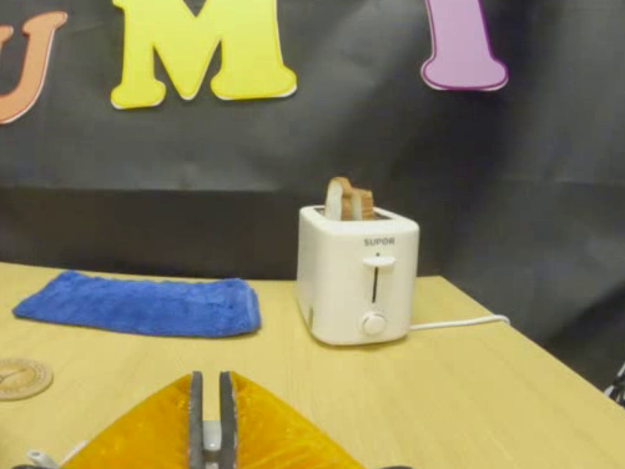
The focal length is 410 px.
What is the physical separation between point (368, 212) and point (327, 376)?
9.50 inches

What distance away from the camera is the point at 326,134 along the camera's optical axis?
2.080ft

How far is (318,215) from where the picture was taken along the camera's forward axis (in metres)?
0.55

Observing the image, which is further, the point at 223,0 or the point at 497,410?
the point at 223,0

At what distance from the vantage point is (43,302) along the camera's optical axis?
476 millimetres

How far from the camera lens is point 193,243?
0.68 metres

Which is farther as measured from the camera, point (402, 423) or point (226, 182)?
point (226, 182)

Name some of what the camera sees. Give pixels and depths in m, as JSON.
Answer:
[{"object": "round coaster", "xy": [11, 378], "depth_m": 0.291}]

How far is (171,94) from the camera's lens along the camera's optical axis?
0.64 meters

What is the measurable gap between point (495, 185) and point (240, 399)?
0.64 meters

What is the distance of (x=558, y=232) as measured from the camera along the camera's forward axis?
0.63m

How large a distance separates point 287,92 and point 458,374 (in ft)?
1.76

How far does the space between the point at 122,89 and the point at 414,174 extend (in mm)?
558

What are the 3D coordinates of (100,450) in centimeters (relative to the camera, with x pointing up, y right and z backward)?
(-6.9, -5.1, -8.1)

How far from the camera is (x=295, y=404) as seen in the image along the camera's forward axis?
346mm

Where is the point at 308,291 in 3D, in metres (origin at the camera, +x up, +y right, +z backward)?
(-0.085, -0.003, -0.525)

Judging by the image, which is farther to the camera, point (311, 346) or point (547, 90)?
point (547, 90)

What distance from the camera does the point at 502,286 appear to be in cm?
67.6
